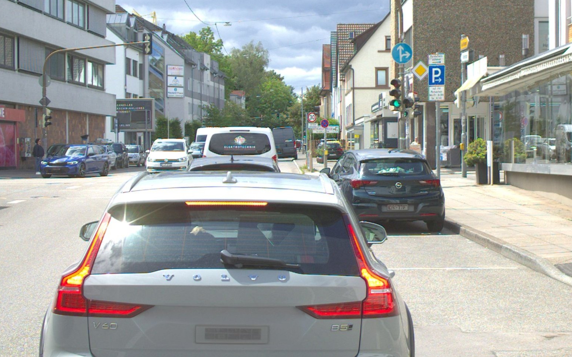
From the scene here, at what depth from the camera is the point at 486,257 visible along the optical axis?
1802 cm

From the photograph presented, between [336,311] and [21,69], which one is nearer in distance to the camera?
[336,311]

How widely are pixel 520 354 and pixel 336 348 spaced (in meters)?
4.85

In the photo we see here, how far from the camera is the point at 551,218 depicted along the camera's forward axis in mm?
23434

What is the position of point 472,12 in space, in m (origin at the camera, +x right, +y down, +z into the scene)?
(7.80, -6.87, 53.03)

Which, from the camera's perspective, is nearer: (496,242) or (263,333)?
(263,333)

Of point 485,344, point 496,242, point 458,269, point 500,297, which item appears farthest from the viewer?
point 496,242

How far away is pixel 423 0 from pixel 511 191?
22645 mm

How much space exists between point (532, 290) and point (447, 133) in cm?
3986

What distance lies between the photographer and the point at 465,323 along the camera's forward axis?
11.9 metres

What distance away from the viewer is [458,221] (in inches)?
920

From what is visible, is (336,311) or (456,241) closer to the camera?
(336,311)

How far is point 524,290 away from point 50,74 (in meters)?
60.5

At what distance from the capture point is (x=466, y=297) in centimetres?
1373

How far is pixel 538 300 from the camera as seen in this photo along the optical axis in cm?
1355

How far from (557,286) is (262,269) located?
8081 mm

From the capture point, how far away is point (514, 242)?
19.0m

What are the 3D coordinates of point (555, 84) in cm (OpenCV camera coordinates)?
(660, -230, 3116)

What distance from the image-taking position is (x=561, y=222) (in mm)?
22432

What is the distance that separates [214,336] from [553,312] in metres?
7.56

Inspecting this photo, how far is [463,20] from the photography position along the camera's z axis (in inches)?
2089

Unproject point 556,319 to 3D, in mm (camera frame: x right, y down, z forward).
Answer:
(2569, 1333, 12073)

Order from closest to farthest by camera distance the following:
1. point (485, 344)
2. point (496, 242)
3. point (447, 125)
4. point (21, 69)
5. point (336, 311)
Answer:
1. point (336, 311)
2. point (485, 344)
3. point (496, 242)
4. point (447, 125)
5. point (21, 69)
